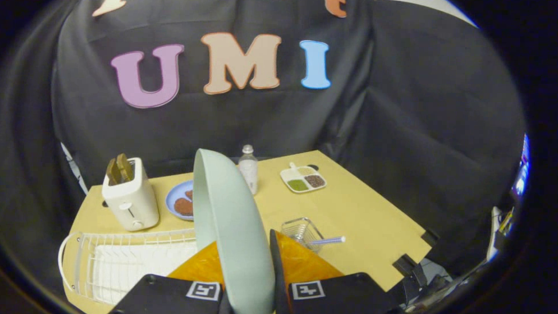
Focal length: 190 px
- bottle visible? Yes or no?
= Yes.
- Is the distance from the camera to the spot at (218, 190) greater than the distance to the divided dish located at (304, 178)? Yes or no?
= No.
